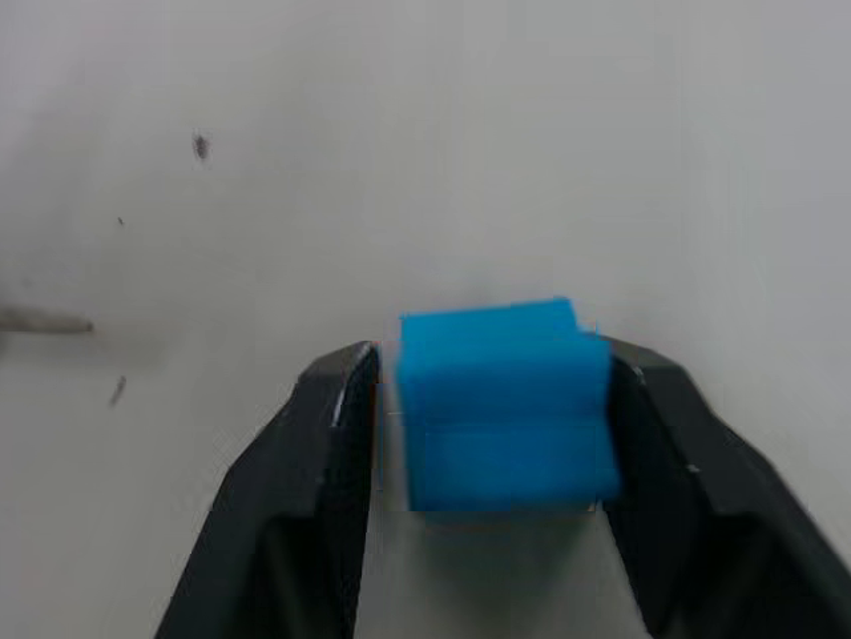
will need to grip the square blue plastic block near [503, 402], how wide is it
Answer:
3.2 centimeters
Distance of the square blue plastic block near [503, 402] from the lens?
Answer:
8.1 centimeters
